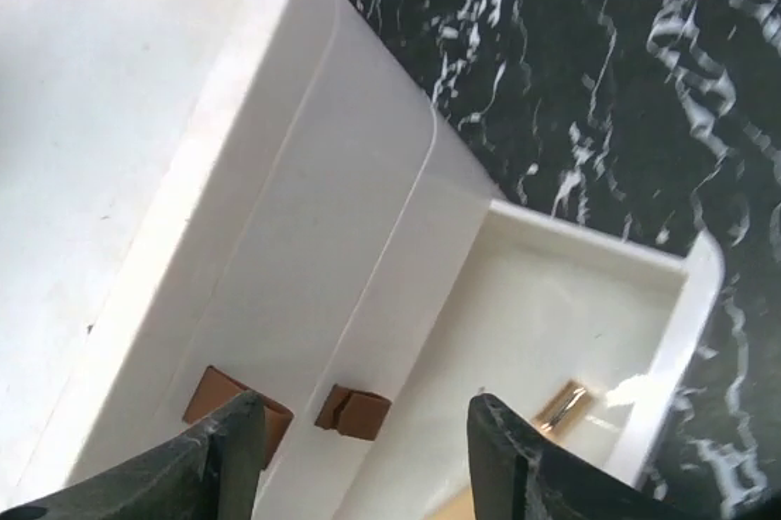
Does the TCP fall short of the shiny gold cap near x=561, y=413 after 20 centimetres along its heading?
No
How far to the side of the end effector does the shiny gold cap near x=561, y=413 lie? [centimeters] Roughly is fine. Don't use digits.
Eleven centimetres to the right
